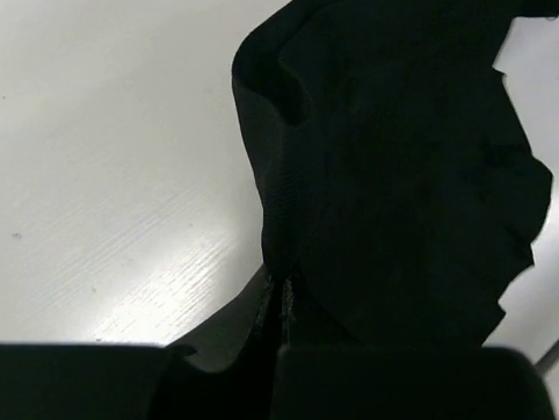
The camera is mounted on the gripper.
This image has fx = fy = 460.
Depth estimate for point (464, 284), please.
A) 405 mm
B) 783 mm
A
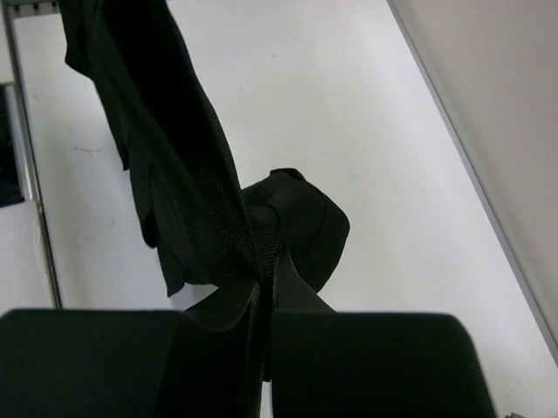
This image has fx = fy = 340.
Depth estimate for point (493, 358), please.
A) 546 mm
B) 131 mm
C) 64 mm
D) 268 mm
A
